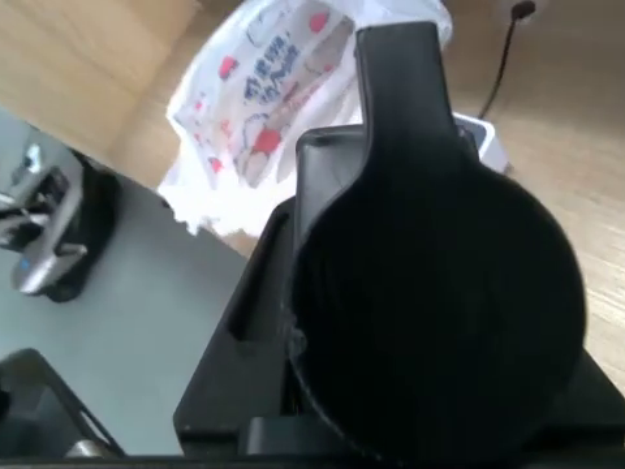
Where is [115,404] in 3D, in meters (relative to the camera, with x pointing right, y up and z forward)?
(-0.697, -0.603, 1.543)

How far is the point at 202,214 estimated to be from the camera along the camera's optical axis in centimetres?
40.8

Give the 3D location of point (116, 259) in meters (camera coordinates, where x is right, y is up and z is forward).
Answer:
(-0.833, -0.107, 1.860)

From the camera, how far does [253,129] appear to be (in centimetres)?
55.5

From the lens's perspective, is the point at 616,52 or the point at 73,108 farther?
the point at 73,108

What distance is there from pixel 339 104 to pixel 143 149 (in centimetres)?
38.3

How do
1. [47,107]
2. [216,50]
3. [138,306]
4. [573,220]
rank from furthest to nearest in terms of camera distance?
[138,306] → [47,107] → [216,50] → [573,220]

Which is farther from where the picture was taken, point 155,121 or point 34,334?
point 34,334

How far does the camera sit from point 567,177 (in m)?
0.378

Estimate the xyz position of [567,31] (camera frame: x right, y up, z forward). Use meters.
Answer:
(0.267, 0.213, 0.433)

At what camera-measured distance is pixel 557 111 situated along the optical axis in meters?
0.406

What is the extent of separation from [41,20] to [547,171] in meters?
0.736

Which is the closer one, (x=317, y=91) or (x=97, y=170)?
(x=317, y=91)

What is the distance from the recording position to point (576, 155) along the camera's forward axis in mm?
381

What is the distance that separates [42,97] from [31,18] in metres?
0.113

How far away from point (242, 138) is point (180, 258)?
4.040 feet

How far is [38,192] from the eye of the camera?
1941 mm

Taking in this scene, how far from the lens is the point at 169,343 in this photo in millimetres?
1541

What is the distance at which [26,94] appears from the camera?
2.249 ft

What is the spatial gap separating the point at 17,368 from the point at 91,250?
4.765ft

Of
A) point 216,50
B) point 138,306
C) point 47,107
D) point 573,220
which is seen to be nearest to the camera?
point 573,220

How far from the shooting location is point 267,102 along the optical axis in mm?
557

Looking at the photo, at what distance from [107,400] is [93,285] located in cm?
52.3
